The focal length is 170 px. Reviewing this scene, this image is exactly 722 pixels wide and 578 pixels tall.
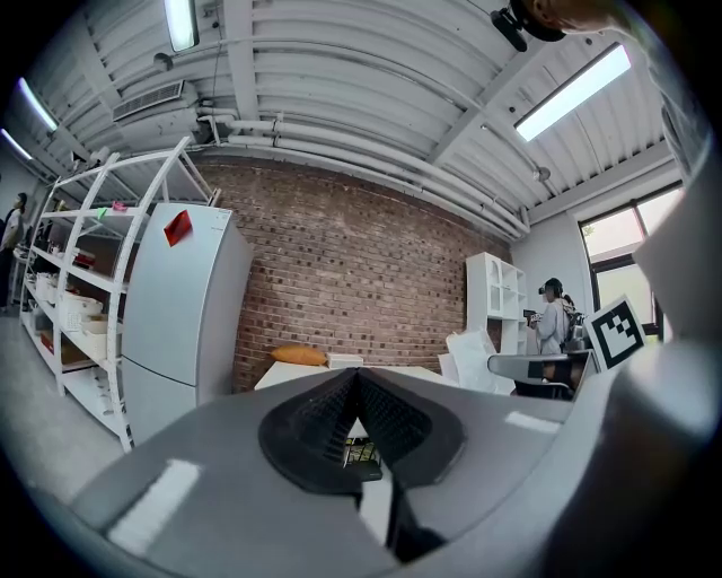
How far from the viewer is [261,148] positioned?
1220 mm

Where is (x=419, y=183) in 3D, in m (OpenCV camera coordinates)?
(0.659, -1.134, 1.644)

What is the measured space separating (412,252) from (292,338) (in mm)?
1391

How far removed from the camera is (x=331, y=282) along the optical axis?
4.604 ft

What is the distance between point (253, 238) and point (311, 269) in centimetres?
56.9

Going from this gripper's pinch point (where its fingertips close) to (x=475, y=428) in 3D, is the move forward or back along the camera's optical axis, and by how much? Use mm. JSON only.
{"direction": "back", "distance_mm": 67}

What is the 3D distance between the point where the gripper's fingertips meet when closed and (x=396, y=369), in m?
1.415

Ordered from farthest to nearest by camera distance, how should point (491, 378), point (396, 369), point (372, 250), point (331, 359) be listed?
point (372, 250), point (396, 369), point (331, 359), point (491, 378)

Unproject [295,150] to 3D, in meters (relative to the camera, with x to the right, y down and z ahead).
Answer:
(-0.603, -1.287, 1.302)

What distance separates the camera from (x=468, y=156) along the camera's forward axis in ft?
5.028

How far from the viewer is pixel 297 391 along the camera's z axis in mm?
76

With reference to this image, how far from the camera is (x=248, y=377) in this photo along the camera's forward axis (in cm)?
108.5

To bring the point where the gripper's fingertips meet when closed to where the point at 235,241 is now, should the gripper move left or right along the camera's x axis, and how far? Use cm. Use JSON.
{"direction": "left", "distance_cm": 69.8}

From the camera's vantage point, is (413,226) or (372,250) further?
(413,226)

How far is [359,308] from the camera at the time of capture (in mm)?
1438

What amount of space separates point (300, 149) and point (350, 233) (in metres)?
0.940

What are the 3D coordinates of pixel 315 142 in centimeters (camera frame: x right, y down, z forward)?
(-41.8, -138.4, 132.2)

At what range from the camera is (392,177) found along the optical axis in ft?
5.269

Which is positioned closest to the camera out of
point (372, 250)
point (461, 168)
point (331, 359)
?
point (331, 359)

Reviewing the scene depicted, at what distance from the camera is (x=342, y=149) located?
1.350m

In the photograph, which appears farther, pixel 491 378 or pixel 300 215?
pixel 300 215

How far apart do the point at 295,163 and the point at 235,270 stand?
4.417 ft

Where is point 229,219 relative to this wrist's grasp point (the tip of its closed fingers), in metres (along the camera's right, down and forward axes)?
(-0.641, -0.383, 0.576)

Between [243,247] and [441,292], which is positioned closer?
[243,247]

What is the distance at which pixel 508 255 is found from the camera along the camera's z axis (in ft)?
7.862

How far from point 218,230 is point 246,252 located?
395mm

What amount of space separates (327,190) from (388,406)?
1825 millimetres
